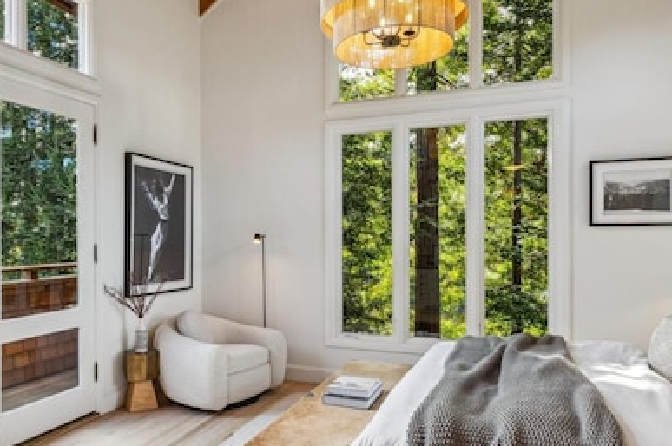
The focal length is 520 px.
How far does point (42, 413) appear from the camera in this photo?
125 inches

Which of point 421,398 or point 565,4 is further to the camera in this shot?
point 565,4

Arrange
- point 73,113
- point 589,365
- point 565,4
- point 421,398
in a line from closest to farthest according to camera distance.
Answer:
point 421,398 → point 589,365 → point 73,113 → point 565,4

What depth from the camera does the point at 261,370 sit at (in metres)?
4.08

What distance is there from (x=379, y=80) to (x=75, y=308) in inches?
121

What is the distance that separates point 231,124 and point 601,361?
3584 millimetres

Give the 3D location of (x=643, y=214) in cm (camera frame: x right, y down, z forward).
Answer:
(212, -6, 391)

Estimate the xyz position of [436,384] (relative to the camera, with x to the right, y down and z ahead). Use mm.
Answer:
(407, 671, 2206)

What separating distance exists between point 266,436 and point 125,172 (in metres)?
2.61

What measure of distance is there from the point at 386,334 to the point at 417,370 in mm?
1938

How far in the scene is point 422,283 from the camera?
14.7 ft

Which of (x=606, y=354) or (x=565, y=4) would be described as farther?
(x=565, y=4)

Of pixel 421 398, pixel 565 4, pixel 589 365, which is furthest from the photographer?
pixel 565 4

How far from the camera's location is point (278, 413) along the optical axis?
3.77 m

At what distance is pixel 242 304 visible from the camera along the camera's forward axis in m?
4.86

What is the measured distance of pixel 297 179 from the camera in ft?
15.6

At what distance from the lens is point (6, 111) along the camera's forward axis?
300 centimetres

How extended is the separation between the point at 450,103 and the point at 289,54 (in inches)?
59.7

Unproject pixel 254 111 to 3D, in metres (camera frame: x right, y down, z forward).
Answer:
(-0.78, -1.04, 4.87)

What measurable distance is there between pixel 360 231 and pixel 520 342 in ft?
6.80

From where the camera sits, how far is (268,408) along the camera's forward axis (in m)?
3.90

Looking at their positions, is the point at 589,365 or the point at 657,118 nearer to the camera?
the point at 589,365

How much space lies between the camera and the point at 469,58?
4.36 metres
